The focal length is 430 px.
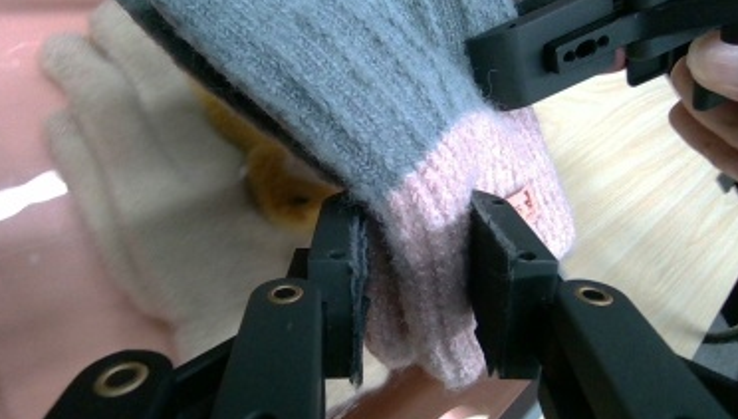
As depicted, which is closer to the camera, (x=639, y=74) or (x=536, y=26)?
(x=536, y=26)

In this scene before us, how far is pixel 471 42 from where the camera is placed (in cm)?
12.0

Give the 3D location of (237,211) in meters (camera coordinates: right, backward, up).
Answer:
(-0.064, -0.210, -0.001)

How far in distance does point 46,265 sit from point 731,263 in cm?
60.7

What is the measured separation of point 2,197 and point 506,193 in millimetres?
184

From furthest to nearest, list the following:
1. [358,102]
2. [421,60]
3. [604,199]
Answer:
[604,199] > [421,60] > [358,102]

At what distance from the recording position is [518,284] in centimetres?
7.3

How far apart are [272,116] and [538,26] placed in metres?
0.077

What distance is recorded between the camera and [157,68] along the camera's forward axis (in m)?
0.208

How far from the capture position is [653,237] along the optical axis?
0.404 m

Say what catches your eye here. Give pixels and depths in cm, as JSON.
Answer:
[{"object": "glove", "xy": [391, 90], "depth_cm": 8.9}]

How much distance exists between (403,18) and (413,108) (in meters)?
0.037

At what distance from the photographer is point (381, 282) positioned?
0.311 ft

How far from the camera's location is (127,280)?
0.180 meters

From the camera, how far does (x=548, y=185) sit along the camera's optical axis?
0.125m

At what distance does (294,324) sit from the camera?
0.203 feet

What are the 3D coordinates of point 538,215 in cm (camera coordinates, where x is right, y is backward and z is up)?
(4.8, -12.1, -0.2)
